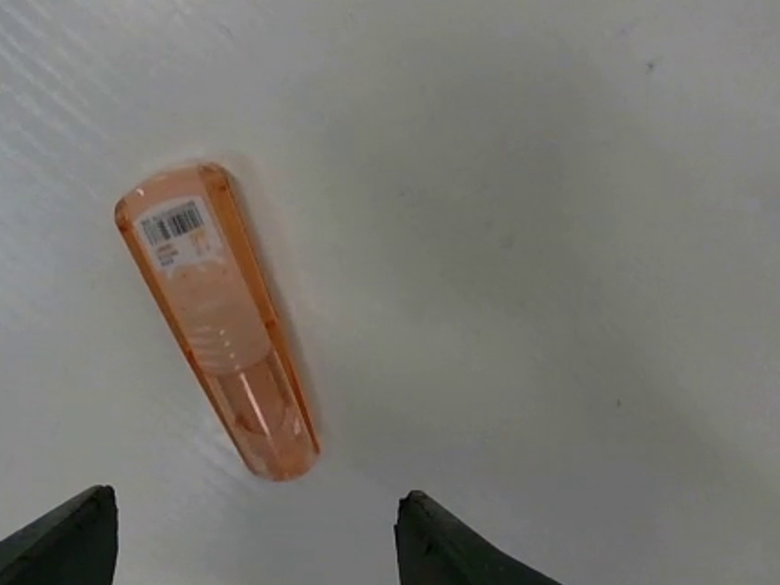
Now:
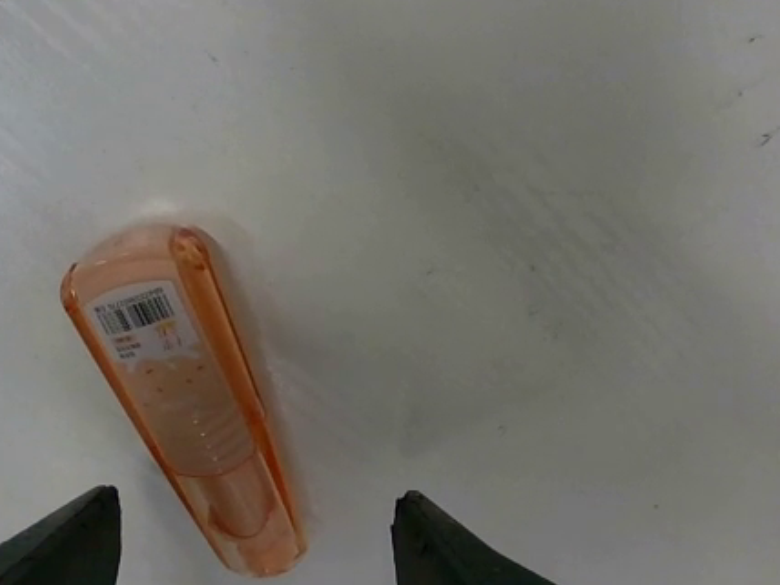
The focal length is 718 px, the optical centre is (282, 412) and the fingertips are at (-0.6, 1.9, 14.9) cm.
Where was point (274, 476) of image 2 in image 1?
[289, 377]
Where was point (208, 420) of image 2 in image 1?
[232, 318]
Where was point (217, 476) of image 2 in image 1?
[241, 373]
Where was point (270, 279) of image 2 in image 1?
[278, 205]
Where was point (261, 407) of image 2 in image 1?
[275, 314]
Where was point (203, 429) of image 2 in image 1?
[228, 327]
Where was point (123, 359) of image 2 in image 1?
[163, 267]
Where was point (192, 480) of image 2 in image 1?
[220, 380]
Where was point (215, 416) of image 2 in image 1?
[238, 315]
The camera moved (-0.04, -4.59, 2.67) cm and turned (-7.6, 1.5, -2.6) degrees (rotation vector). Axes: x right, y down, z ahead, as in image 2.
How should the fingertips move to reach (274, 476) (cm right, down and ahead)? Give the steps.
Same point in image 1: (289, 377)
Lens distortion: small
Without the rotation = (289, 377) rotated by (7.6, -1.5, 2.6) degrees = (274, 280)
Parallax in y = 280 - 476 = -196 px
Pixels from centre = 280 - 412 = -132 px
Depth = (focal length * move down - pixels from centre * move ahead) / parallax = (718 * (-4.59) - (-132) * 2.67) / (-196) = (-3295.62 - (-352.44)) / (-196) = -2943.18 / (-196) = 15.0 cm
Right of the camera = (x - centre x) * depth / focal length = (274 - 282) * 15.0 / 718 = -0.2 cm
Down from the camera = (y - centre y) * depth / focal length = (476 - 412) * 15.0 / 718 = 1.3 cm
From the fingertips = (right, down, depth) - fingertips = (-0.2, 1.3, 15.0) - (-0.6, 1.9, 14.9) = (0.4, -0.6, 0.1) cm
Between the fingers? maybe
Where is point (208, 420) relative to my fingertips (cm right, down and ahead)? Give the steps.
Same point in image 1: (232, 318)
Lens distortion: small
Without the rotation = (232, 318) rotated by (7.6, -1.5, 2.6) degrees = (218, 216)
Parallax in y = 216 - 420 = -204 px
Pixels from centre = 216 - 412 = -196 px
Depth = (focal length * move down - pixels from centre * move ahead) / parallax = (718 * (-4.59) - (-196) * 2.67) / (-204) = (-3295.62 - (-523.32)) / (-204) = -2772.3 / (-204) = 13.6 cm
Right of the camera = (x - centre x) * depth / focal length = (208 - 282) * 13.6 / 718 = -1.4 cm
Down from the camera = (y - centre y) * depth / focal length = (420 - 412) * 13.6 / 718 = 0.2 cm
From the fingertips = (right, down, depth) - fingertips = (-1.4, 0.2, 13.6) - (-0.6, 1.9, 14.9) = (-0.8, -1.7, -1.3) cm
Between the fingers? no
